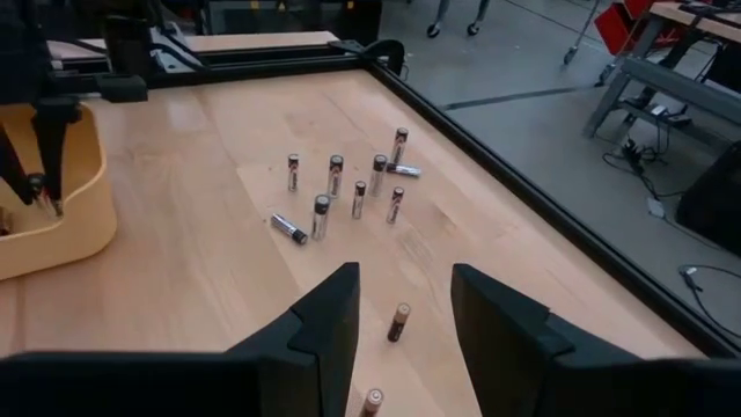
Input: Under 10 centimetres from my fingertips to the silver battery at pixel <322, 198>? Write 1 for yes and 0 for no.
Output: 0
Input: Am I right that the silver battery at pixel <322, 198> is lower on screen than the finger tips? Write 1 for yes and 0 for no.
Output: 0
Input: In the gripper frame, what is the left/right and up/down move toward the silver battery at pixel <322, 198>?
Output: left 5.7 centimetres and down 5.5 centimetres
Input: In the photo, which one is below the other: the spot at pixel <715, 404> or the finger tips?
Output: the spot at pixel <715, 404>
